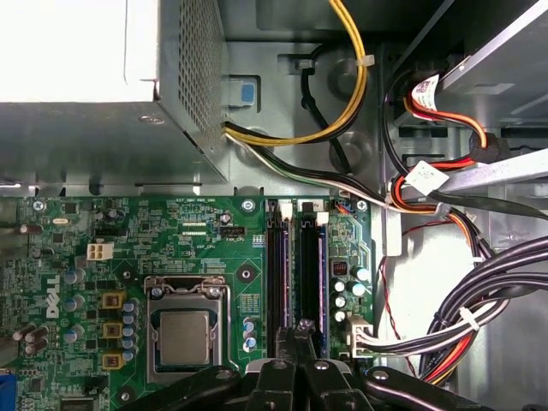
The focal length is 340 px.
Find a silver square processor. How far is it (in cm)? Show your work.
Position in the image: (183, 329)
Edge pixels: (184, 312), (184, 365)
Size in the image = 365 - 312 = 53 px
Actual size ≈ 3.2 cm
Depth = focal length × actual size / size in the image = 340 × 3.2 / 53 = 20.5 cm
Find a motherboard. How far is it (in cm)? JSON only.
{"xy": [130, 294], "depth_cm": 21.2}
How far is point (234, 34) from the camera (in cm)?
22.6
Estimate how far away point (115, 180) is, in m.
0.20
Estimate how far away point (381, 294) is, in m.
0.23
